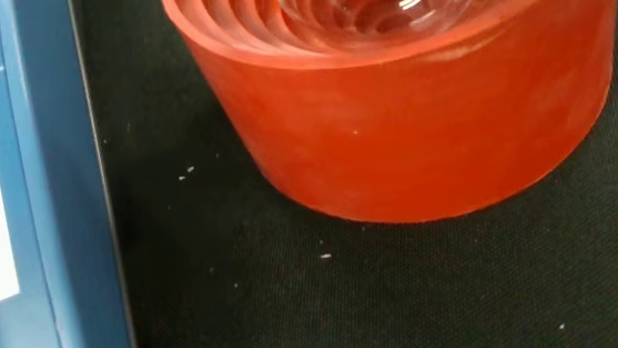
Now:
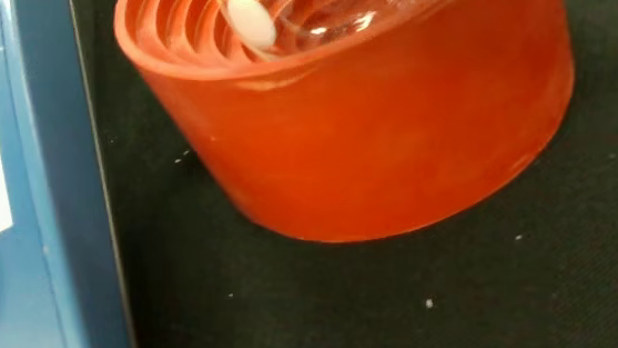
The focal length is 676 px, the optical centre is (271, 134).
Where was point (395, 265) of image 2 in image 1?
[429, 339]
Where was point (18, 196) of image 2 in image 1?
[25, 256]
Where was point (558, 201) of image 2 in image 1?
[607, 286]
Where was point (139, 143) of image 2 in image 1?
[138, 151]
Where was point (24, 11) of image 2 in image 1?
[25, 20]
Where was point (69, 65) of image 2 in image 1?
[72, 78]
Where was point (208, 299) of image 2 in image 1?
out of view
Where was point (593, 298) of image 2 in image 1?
out of view
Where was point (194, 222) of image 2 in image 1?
[203, 257]
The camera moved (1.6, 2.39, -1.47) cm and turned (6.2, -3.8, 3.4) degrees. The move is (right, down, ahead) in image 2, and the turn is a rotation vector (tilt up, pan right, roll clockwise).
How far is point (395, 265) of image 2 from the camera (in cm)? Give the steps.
Match in image 1: (429, 339)
Lens distortion: small
With the camera's turn undone = (429, 339) rotated by (-6.2, 3.8, -3.4) degrees = (499, 415)
Shift in y = 415 − 265 = 150 px
Pixels from centre = 415 − 134 = 281 px
Depth = (focal length × move down − pixels from centre × move ahead) / shift = (676 × 2.39 − 281 × (-1.47)) / 150 = (1615.64 − (-413.07)) / 150 = 2028.71 / 150 = 13.5 cm
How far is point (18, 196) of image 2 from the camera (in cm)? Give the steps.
Match in image 1: (25, 256)
Lens distortion: small
With the camera's turn undone = (25, 256) rotated by (-6.2, 3.8, -3.4) degrees = (79, 343)
Shift in y = 343 − 196 = 147 px
Pixels from centre = 343 − 134 = 209 px
Depth = (focal length × move down − pixels from centre × move ahead) / shift = (676 × 2.39 − 209 × (-1.47)) / 147 = (1615.64 − (-307.23)) / 147 = 1922.87 / 147 = 13.1 cm
